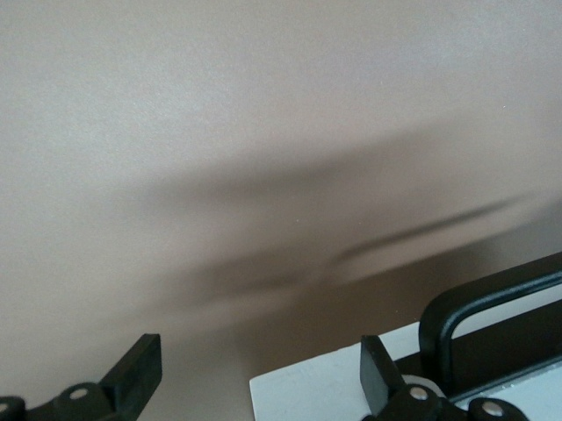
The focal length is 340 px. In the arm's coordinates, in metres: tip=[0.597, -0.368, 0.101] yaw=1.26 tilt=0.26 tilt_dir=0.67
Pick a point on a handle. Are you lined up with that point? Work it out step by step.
Handle: at (494, 289)
Where the gripper would land: (241, 266)
Error right in the image ~ 0.095 m
Error up in the image ~ 0.032 m (measured parallel to the ground, though from here the point appears below the landing spot)
Image right, in the arm's axes = (cos(yaw), sin(yaw)) = (cos(1.26), sin(1.26)) = (0.306, 0.952)
Image up, in the arm's axes = (-sin(yaw), cos(yaw)) = (-0.952, 0.306)
Move = error right * image right + error up * image up = 0.095 * (0.306, 0.952) + 0.032 * (-0.952, 0.306) = (-0.001, 0.100) m
New position = tip + move = (0.597, -0.368) + (-0.001, 0.100) = (0.596, -0.268) m
Distance to move = sqrt((-0.001)**2 + 0.100**2) = 0.100 m
Lined up (within 0.02 m)? 0.100 >= 0.02, so no
